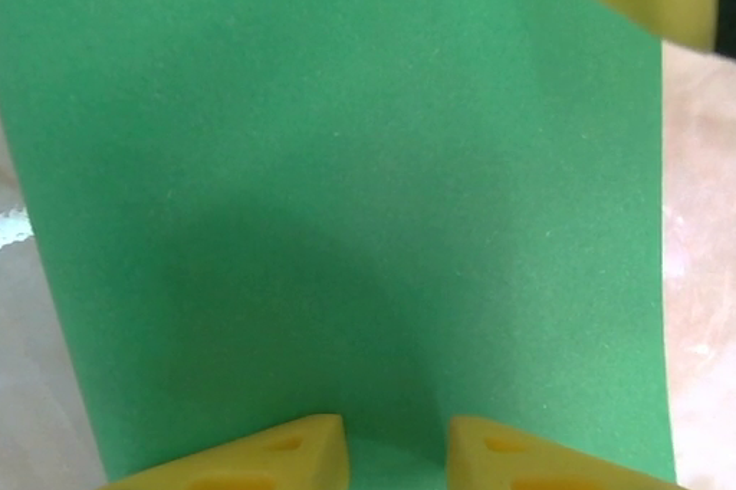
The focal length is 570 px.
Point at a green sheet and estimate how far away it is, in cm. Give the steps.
Position in the image: (335, 151)
Edges: (36, 233), (658, 215)
Apparent span = sqrt((658 - 36)^2 + (233 - 215)^2) = 622 px
Actual span: about 9.5 cm
Depth = focal length * actual span / apparent span = 570 * 9.5 / 622 = 8.7 cm
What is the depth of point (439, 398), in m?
0.10
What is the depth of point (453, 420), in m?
0.09
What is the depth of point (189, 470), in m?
0.07
